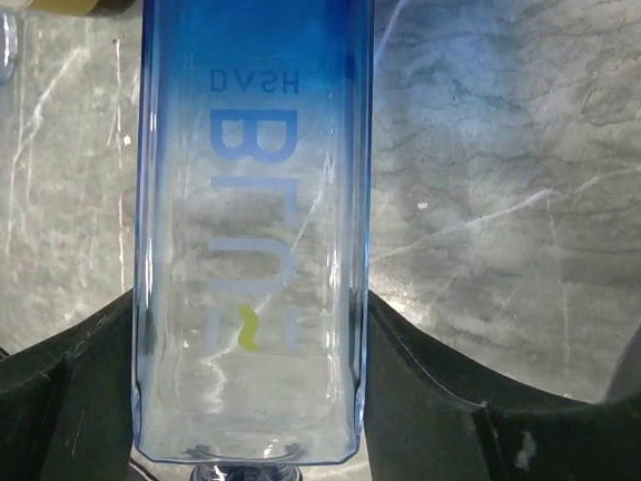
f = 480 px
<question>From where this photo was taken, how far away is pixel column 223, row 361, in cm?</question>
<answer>Roughly 11.4 cm from the viewpoint.</answer>
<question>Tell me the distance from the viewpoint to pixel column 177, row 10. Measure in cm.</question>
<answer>It's 11.5 cm away.</answer>
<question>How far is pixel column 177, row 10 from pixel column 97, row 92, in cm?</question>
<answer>Roughly 23.3 cm.</answer>
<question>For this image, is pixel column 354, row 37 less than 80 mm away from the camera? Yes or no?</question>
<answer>no</answer>
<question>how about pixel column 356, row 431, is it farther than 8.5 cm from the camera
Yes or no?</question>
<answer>yes</answer>
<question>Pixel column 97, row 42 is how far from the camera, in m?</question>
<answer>Roughly 0.302 m.</answer>
